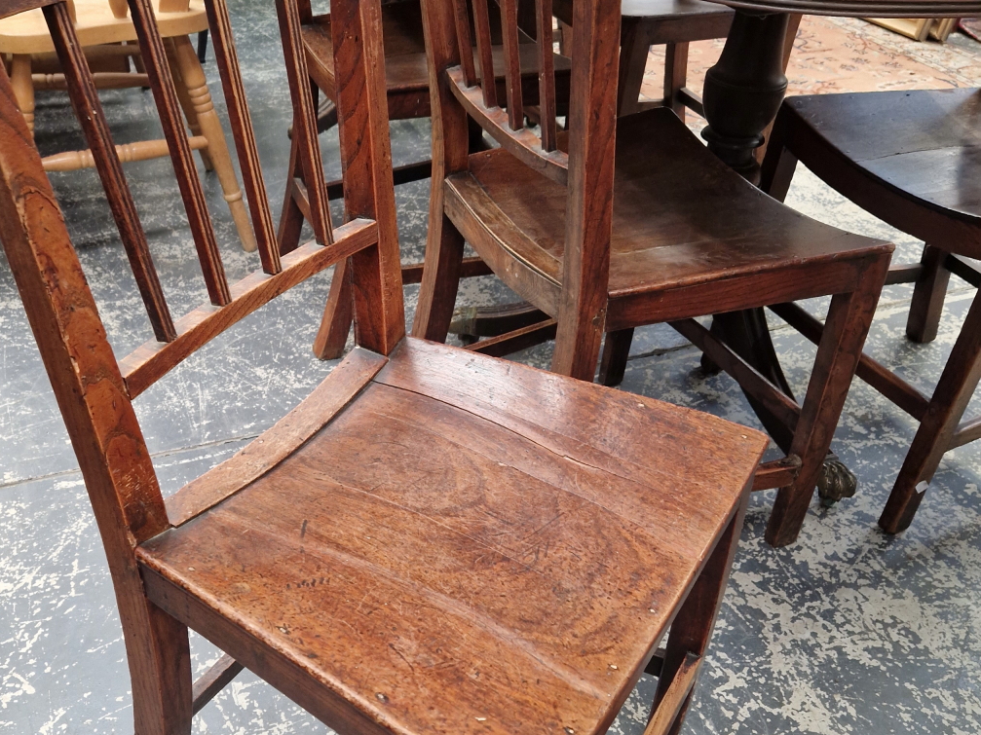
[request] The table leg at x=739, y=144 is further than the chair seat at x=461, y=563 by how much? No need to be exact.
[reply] 68 cm
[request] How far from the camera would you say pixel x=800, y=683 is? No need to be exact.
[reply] 128 cm
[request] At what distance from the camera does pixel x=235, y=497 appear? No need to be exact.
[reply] 94 cm
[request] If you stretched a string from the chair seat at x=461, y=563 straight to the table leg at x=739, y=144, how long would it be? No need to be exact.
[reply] 90 cm
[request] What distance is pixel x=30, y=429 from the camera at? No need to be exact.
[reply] 158 cm
